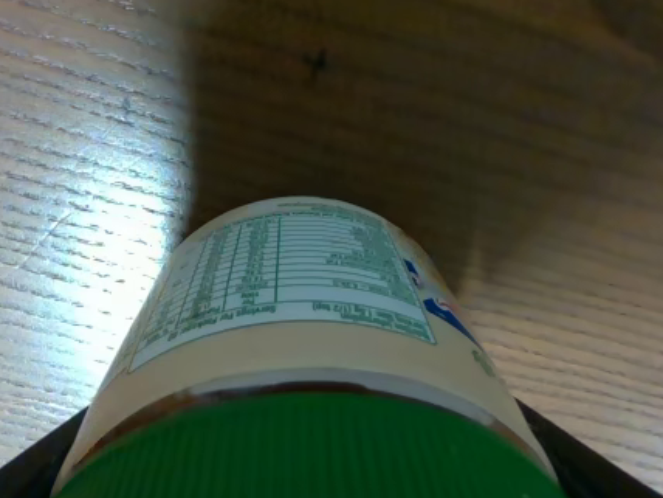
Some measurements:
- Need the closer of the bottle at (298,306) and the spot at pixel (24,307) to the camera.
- The bottle at (298,306)
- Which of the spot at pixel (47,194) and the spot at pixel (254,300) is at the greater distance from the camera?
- The spot at pixel (47,194)
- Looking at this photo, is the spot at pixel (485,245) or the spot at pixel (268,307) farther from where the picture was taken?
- The spot at pixel (485,245)
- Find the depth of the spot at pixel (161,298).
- 79mm
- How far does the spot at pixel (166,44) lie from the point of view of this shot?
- 91mm
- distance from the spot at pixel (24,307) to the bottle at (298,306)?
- 82mm
